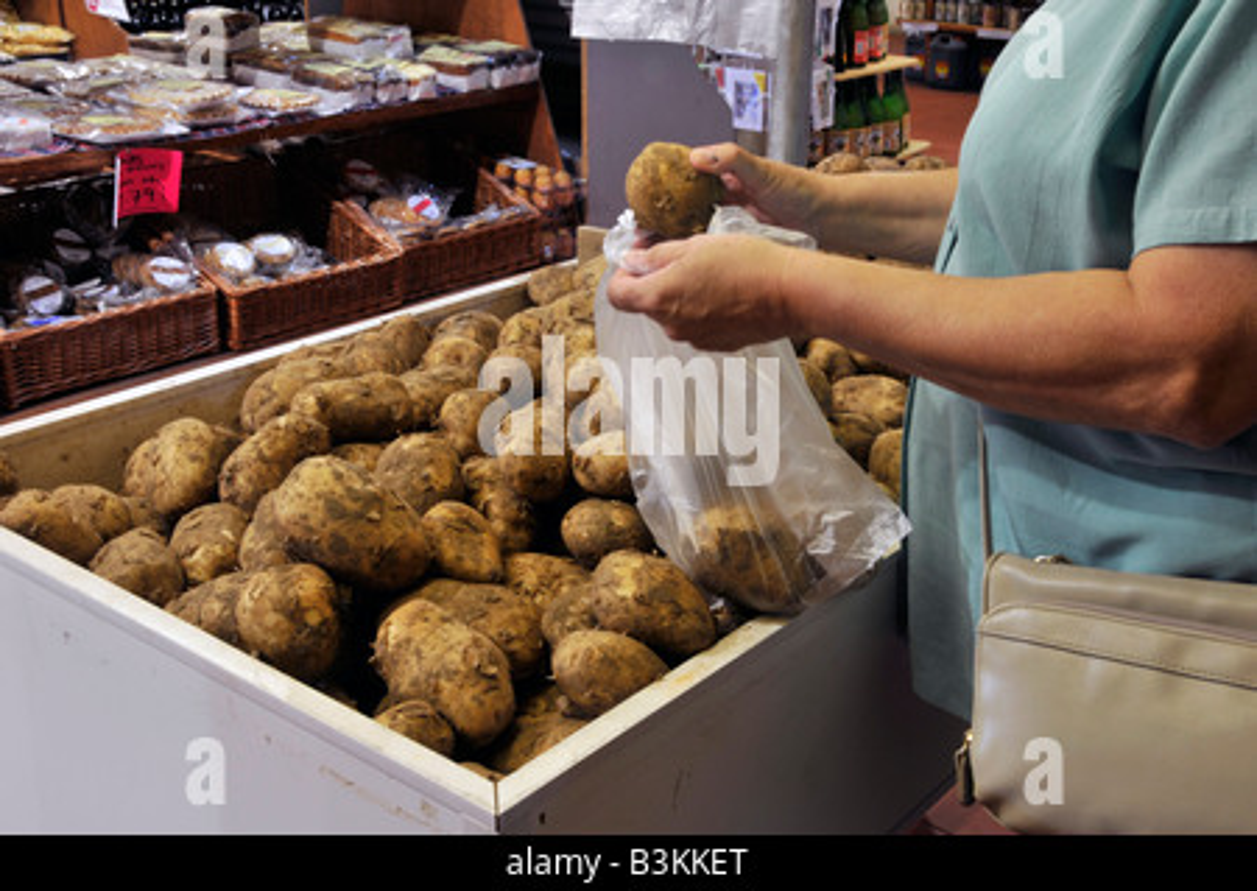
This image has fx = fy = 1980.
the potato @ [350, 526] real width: 0.08 m.
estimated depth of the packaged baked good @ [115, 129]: 2.52 m.
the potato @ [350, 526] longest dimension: 0.13 m.
